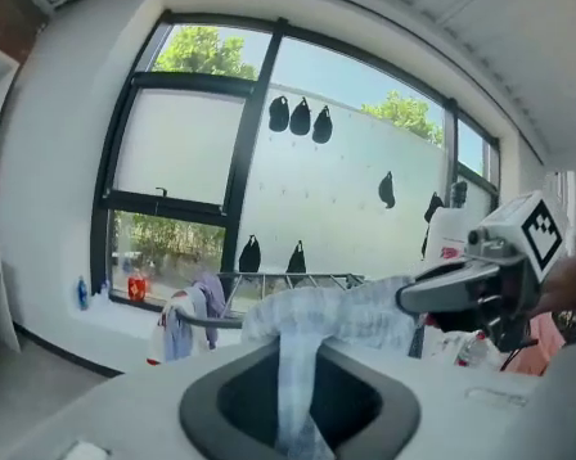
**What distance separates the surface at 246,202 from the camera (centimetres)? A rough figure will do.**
121 centimetres

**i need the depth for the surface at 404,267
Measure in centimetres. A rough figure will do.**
145 centimetres

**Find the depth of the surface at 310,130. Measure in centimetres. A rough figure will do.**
123 centimetres

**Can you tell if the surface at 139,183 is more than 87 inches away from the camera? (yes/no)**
no

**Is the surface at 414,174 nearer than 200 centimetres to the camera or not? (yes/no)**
yes

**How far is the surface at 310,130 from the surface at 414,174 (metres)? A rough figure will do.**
0.92 metres

